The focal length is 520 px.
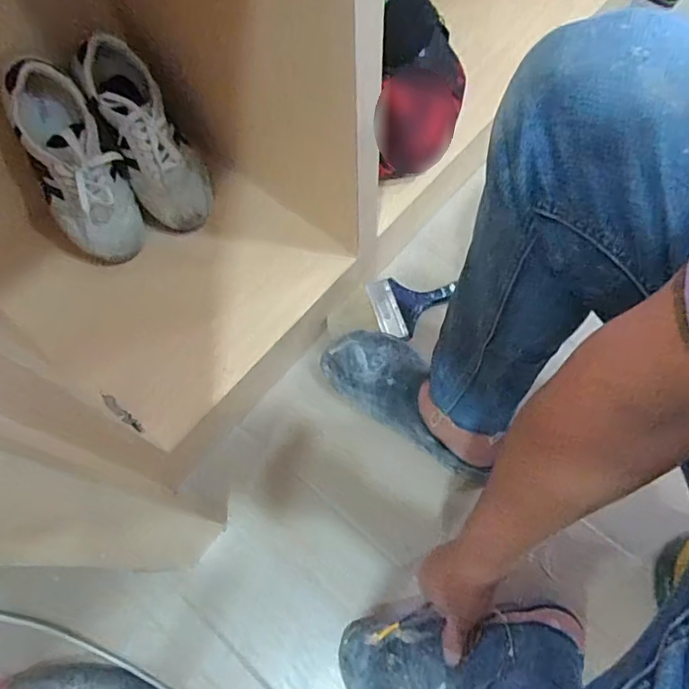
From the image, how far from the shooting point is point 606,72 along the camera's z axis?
0.308 meters

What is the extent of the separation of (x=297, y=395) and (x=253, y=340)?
0.359 feet

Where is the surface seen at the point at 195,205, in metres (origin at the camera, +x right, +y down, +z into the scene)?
(-0.208, -0.192, 0.721)

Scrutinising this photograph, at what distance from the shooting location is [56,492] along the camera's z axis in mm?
665

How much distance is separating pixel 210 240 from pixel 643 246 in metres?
0.573

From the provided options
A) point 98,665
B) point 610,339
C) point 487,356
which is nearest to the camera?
point 610,339

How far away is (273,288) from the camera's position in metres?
0.723

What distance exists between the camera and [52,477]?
0.668m

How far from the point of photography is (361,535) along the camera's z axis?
0.674 m

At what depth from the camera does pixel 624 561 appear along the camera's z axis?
63.9 centimetres

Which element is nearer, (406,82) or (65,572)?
(65,572)

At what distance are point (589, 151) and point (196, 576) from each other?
25.13 inches

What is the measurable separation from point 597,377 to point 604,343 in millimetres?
21

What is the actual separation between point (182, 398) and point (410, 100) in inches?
20.01

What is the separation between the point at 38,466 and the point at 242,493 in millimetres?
266

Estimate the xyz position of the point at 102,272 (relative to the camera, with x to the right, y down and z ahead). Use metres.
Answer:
(-0.344, -0.103, 0.734)

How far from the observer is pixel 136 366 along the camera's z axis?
2.284ft

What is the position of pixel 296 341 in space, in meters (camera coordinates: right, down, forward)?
(-0.071, -0.005, 0.770)

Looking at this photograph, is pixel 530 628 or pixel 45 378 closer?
pixel 530 628

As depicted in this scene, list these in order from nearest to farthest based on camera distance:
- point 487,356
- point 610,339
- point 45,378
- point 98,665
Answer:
point 610,339 < point 487,356 < point 98,665 < point 45,378

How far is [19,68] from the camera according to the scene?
559 mm

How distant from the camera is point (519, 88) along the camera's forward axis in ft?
1.155

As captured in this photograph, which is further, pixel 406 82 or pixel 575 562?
pixel 406 82
